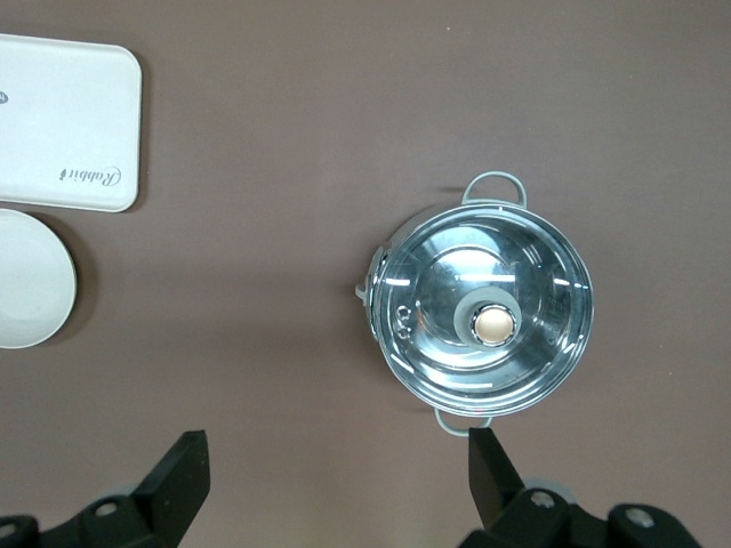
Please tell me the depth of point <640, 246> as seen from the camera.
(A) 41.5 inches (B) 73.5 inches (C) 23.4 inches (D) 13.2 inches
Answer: C
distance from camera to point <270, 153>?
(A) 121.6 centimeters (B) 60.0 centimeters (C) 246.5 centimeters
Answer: B
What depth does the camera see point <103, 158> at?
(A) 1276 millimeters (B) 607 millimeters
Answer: B
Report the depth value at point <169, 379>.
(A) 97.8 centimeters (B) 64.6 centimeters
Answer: B
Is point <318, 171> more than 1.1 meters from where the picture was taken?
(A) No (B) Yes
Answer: A
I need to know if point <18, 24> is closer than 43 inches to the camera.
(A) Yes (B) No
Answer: A
